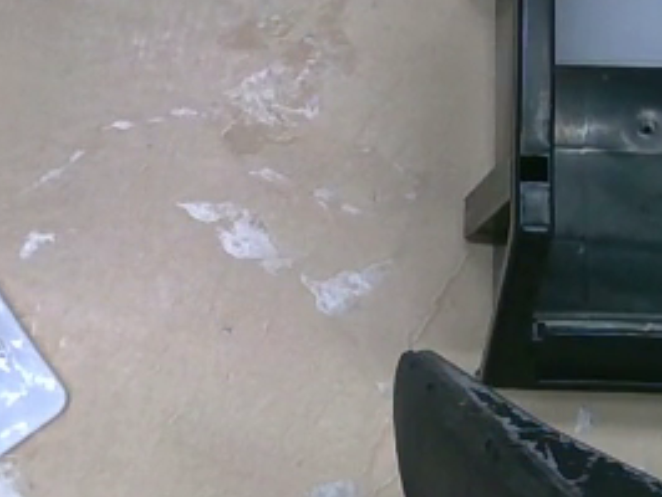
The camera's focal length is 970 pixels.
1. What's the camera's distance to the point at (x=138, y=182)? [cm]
~33.4 centimeters
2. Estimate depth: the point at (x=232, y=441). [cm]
~32.2 centimeters
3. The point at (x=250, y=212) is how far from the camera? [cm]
~33.4 centimeters
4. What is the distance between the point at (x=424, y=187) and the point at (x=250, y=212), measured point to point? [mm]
~60 millimeters
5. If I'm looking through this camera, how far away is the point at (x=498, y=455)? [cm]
~10.4 centimeters
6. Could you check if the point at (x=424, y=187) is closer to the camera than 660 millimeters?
yes
